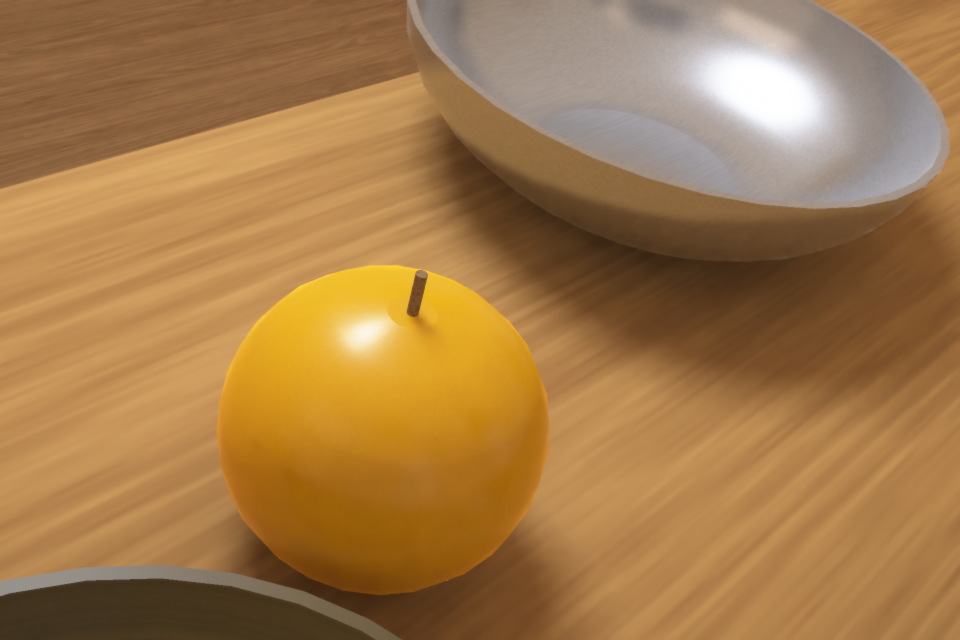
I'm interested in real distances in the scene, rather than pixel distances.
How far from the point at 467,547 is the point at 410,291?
0.054m

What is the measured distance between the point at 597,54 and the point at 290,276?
197mm

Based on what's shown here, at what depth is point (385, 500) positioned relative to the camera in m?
0.211

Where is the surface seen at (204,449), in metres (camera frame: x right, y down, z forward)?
(-0.068, 0.032, 0.273)

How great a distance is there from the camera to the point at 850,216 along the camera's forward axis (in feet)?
1.085

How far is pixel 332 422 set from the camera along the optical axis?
0.211 metres

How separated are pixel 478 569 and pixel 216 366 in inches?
3.55

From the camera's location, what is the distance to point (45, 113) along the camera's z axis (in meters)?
1.832

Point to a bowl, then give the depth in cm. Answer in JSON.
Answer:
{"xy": [685, 118], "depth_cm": 45.6}

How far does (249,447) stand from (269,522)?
0.62 inches

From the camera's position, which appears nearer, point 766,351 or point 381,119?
point 766,351

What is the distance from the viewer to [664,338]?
1.142 feet

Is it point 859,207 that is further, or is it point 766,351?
point 766,351

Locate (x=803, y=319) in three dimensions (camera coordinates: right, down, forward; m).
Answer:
(0.109, 0.000, 0.373)

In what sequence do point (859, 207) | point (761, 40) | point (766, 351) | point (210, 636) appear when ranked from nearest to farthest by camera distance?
point (210, 636)
point (859, 207)
point (766, 351)
point (761, 40)

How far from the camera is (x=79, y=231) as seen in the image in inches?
12.80

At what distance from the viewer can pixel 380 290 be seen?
0.229 metres

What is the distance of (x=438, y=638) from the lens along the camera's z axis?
0.246 metres
